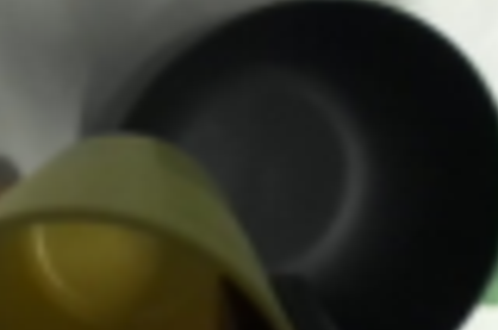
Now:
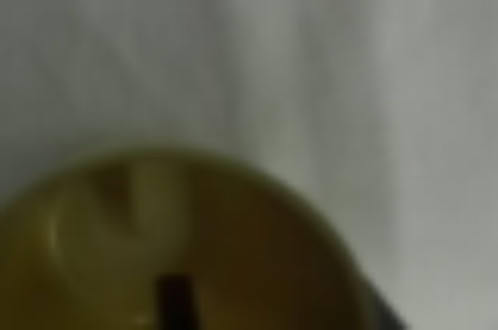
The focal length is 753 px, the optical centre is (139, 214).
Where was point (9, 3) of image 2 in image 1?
out of view
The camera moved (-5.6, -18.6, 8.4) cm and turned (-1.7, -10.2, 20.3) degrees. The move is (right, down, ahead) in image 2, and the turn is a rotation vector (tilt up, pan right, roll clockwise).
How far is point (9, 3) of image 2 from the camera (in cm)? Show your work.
In image 1: out of view, so can't triangulate
Estimated depth ≈ 19.0 cm
